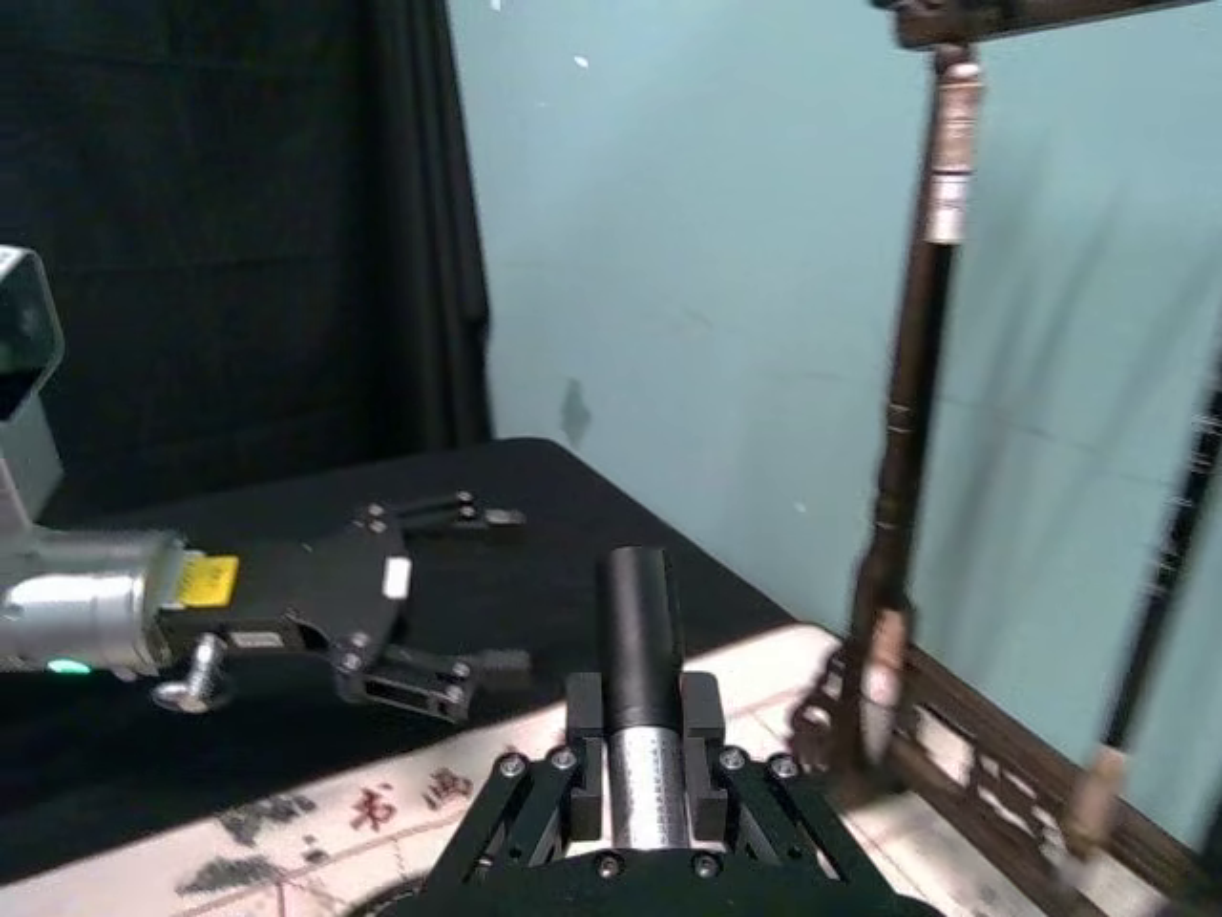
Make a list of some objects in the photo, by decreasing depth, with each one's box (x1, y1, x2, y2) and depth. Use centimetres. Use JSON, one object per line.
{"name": "black curtain", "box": [0, 0, 489, 522], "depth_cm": 83.9}
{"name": "dark wooden stand", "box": [790, 46, 1205, 917], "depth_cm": 26.6}

